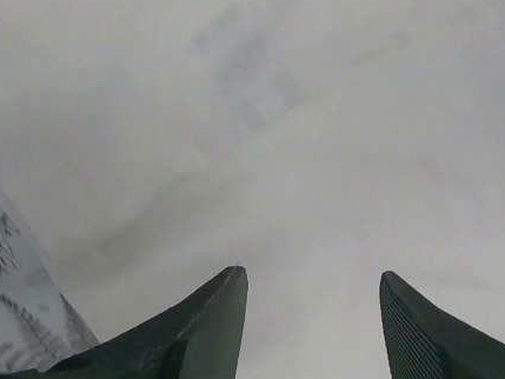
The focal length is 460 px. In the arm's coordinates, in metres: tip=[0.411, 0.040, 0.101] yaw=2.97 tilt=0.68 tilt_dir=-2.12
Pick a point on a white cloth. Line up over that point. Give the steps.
White cloth: at (462, 113)
Going straight down, the gripper lands at: (261, 219)
Offset right in the image ~ 0.107 m
Offset up in the image ~ 0.051 m
Image right, in the arm's axes = (cos(yaw), sin(yaw)) = (cos(2.97), sin(2.97)) = (-0.985, 0.171)
Image up, in the arm's axes = (-sin(yaw), cos(yaw)) = (-0.171, -0.985)
Move = offset right * image right + offset up * image up = 0.107 * (-0.985, 0.171) + 0.051 * (-0.171, -0.985) = (-0.114, -0.032) m
Goal = tip + move = (0.411, 0.040) + (-0.114, -0.032) = (0.297, 0.008) m
Length of the move = sqrt((-0.114)**2 + (-0.032)**2) = 0.118 m
Lined up already (within 0.02 m)? 0.118 >= 0.02, so no
